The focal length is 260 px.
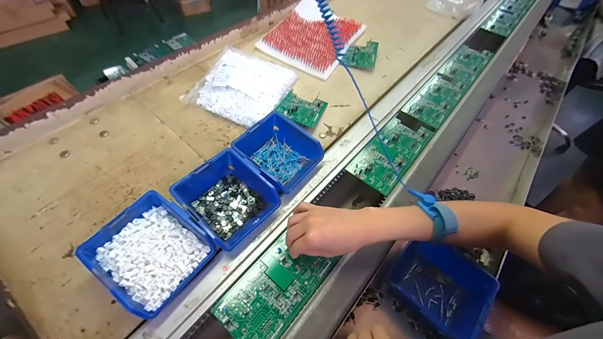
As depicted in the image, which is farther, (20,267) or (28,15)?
(28,15)

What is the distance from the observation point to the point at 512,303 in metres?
0.647

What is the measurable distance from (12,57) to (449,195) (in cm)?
270.0

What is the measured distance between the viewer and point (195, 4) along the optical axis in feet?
7.053

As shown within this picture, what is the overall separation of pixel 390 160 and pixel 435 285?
0.237m

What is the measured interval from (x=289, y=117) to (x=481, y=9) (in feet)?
2.896

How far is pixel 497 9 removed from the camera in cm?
92.7

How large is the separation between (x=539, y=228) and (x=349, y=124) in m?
0.369

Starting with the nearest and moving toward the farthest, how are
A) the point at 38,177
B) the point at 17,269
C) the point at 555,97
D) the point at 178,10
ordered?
the point at 17,269 < the point at 38,177 < the point at 555,97 < the point at 178,10

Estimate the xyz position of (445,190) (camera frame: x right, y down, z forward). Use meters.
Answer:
(0.303, 0.044, 0.538)

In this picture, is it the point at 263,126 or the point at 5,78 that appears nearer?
the point at 263,126

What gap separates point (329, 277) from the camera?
386 millimetres

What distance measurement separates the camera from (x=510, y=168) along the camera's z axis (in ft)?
1.972

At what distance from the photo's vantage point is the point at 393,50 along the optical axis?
2.500 feet

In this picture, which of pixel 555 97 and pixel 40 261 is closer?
pixel 40 261

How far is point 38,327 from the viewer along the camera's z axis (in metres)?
0.327

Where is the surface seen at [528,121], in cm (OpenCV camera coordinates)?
(60.2, -12.6, 67.8)

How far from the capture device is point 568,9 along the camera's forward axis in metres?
1.096

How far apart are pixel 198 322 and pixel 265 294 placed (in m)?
0.095

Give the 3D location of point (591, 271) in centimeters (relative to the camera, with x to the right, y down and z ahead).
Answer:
(27.7, 9.7, 24.5)

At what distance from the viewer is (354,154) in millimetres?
518

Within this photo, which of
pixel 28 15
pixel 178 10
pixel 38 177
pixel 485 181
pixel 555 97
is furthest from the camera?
pixel 178 10

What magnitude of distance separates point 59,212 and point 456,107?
0.810 meters
